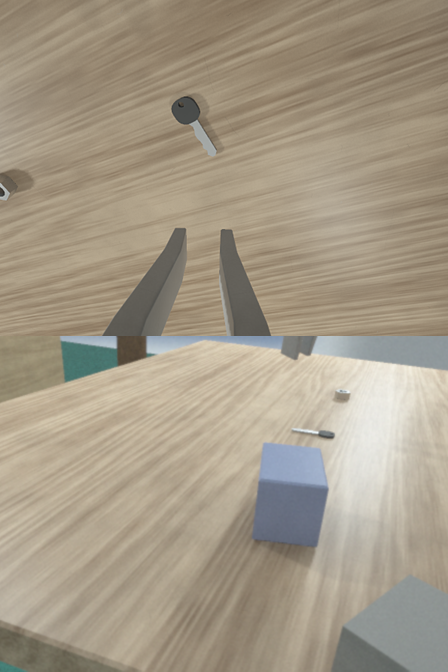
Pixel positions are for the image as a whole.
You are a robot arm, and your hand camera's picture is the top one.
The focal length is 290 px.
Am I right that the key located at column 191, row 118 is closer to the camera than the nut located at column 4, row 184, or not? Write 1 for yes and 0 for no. 1
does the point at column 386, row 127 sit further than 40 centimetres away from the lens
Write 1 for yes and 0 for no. 0
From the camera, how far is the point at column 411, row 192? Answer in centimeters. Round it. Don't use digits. twenty-one centimetres
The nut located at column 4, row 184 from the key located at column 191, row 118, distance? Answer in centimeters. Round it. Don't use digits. eighteen centimetres
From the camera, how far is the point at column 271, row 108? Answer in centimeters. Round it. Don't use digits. nineteen centimetres
